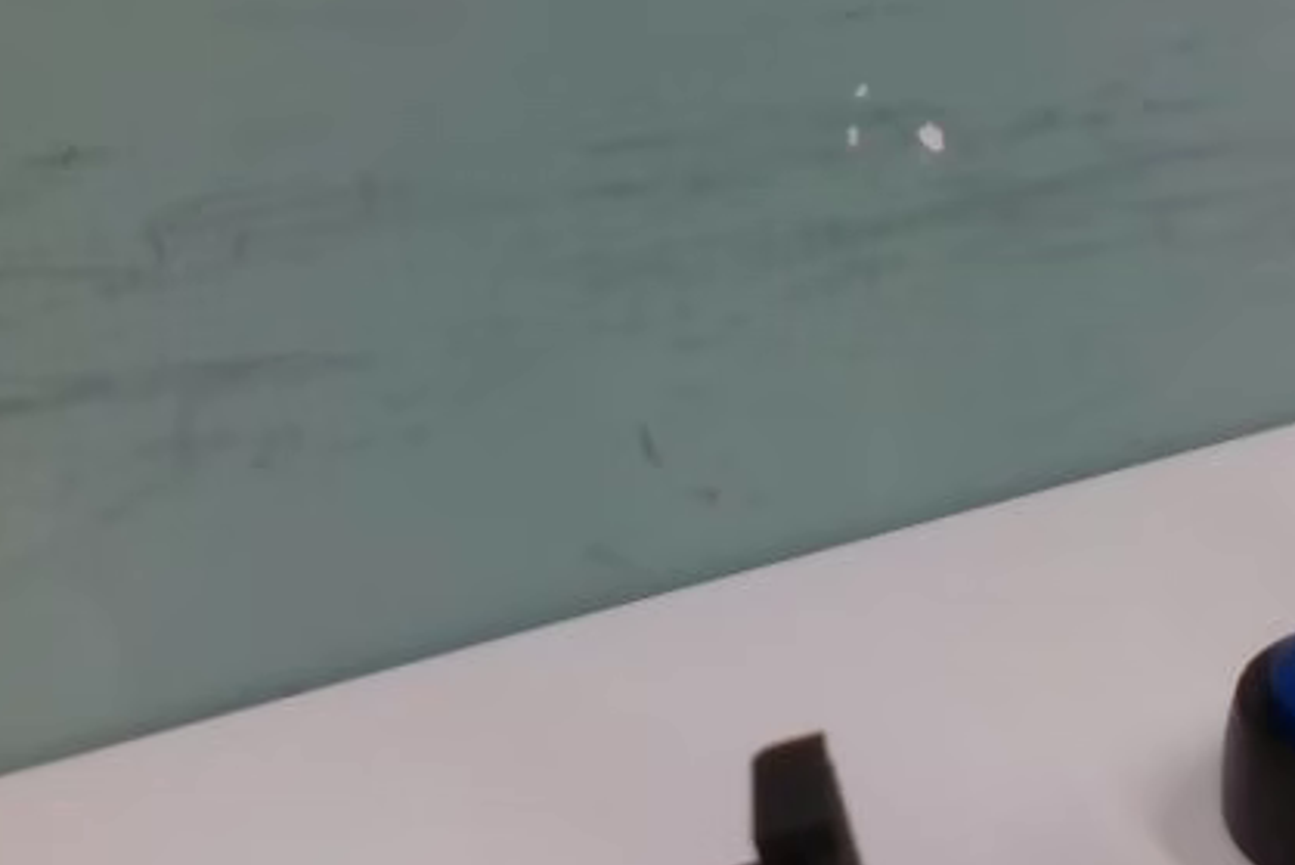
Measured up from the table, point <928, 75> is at fourteen centimetres.
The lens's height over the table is twenty-two centimetres.
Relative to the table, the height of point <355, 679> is zero centimetres.
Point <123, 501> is seven centimetres above the table.
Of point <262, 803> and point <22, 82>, point <22, 82> is higher.
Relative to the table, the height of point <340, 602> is two centimetres.
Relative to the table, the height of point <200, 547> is five centimetres.
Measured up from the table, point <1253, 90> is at twelve centimetres.
